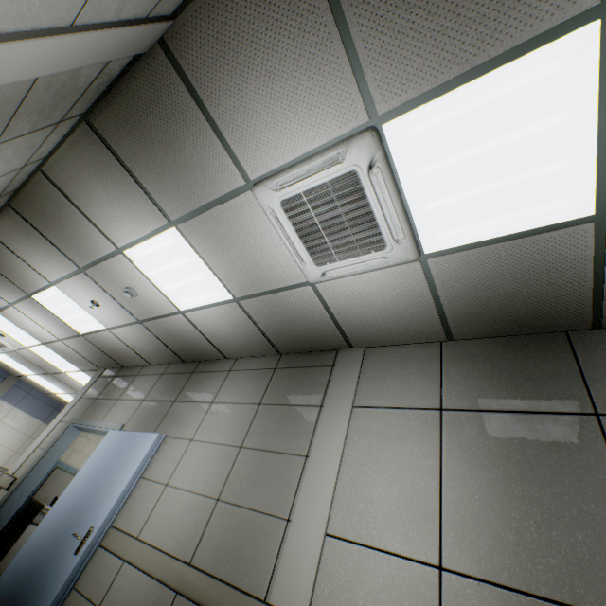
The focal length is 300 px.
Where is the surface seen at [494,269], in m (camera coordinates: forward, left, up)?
(2.19, -1.38, 0.24)

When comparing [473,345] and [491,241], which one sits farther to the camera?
[473,345]

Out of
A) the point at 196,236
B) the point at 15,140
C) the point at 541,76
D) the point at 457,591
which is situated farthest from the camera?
the point at 196,236

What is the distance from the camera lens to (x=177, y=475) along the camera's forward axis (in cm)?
327

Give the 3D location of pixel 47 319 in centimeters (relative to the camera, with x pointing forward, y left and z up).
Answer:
(553, 466, -30)

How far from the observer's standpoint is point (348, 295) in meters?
2.81

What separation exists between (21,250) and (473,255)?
538 centimetres

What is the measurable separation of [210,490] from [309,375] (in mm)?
1460

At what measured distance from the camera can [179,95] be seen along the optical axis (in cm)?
201

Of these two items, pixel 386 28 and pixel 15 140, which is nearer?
pixel 386 28

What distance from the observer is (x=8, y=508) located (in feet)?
14.9

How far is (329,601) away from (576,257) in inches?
106

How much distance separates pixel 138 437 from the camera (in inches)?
149

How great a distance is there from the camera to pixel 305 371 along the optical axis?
11.4 ft

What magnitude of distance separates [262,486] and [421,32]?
330cm

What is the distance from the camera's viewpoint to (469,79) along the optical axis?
1.53 m

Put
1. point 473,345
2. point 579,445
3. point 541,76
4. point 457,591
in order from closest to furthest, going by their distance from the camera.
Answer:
1. point 541,76
2. point 457,591
3. point 579,445
4. point 473,345

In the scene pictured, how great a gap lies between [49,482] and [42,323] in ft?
9.48

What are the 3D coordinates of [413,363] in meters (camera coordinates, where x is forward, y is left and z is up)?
(2.86, -1.04, -0.57)

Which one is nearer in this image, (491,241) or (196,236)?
(491,241)

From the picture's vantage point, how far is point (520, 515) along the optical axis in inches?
69.1

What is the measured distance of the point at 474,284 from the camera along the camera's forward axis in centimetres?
232

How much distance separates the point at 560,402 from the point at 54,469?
24.9ft
